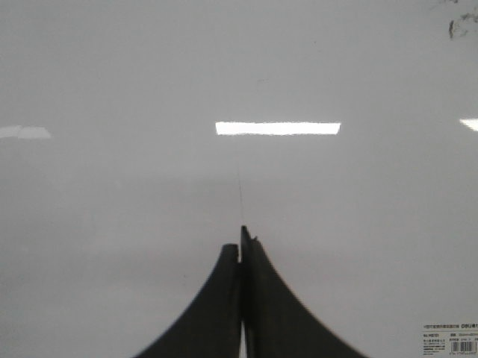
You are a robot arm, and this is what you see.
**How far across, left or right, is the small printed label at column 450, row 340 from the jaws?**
The lateral offset of the small printed label at column 450, row 340 from the gripper fingertips is 17.6 centimetres to the right.

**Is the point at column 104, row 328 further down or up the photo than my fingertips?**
In the photo, the point at column 104, row 328 appears further down.

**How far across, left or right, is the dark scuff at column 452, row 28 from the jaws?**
The lateral offset of the dark scuff at column 452, row 28 from the gripper fingertips is 17.2 centimetres to the right.

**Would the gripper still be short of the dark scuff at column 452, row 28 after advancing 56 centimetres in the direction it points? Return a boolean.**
false

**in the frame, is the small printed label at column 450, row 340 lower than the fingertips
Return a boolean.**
True.

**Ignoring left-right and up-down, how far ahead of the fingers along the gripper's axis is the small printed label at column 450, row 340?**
Depth-wise, along the approach, the small printed label at column 450, row 340 lies in front of the fingers by 14.5 centimetres.

